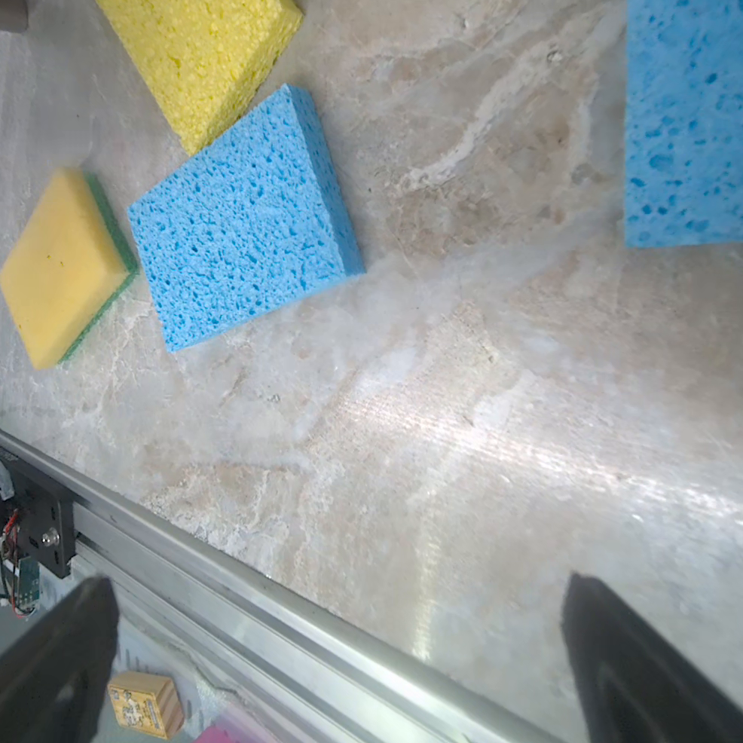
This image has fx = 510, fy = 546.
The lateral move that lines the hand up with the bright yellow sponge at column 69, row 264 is 169 mm left.
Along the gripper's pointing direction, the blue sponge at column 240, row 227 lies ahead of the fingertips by 163 mm.
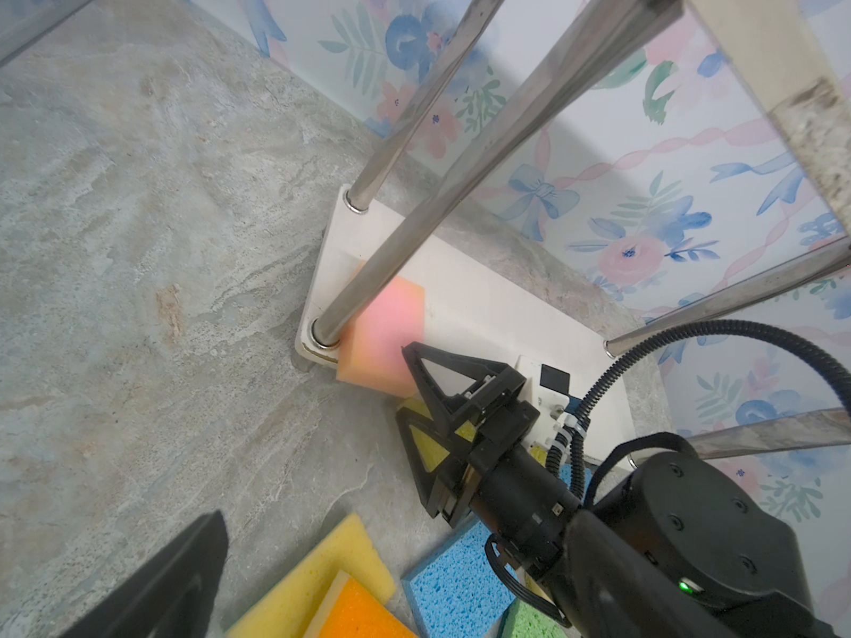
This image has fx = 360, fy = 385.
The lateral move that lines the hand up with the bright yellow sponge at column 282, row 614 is 81 mm left.
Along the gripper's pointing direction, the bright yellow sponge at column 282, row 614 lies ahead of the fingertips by 76 mm.
